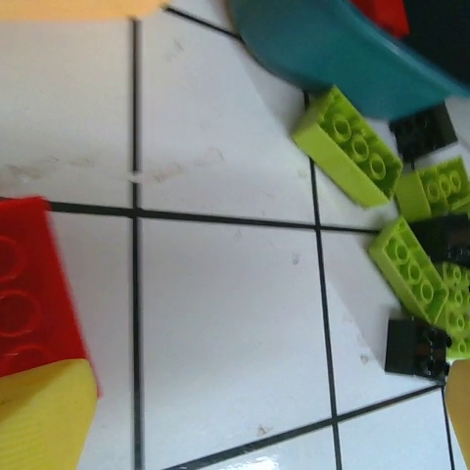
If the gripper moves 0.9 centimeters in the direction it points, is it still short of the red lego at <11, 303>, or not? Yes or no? Yes.
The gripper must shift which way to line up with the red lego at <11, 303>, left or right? left
